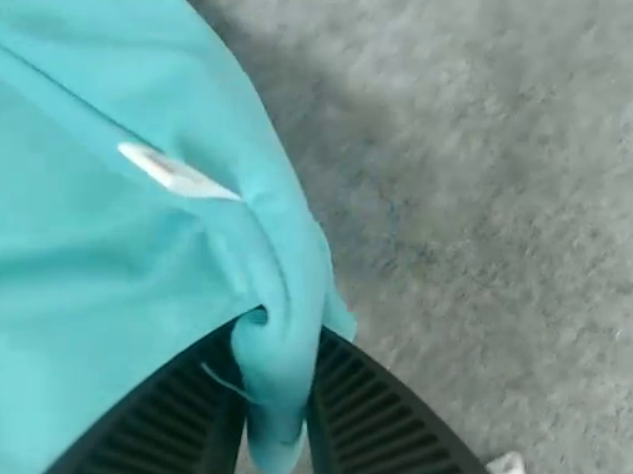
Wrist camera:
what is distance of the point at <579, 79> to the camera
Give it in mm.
220 millimetres
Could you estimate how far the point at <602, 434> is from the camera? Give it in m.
0.257 metres
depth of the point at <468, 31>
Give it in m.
0.204 metres
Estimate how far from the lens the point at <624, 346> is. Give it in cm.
25.1 centimetres
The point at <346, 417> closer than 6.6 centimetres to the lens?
No
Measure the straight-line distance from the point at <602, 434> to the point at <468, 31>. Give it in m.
0.188 metres
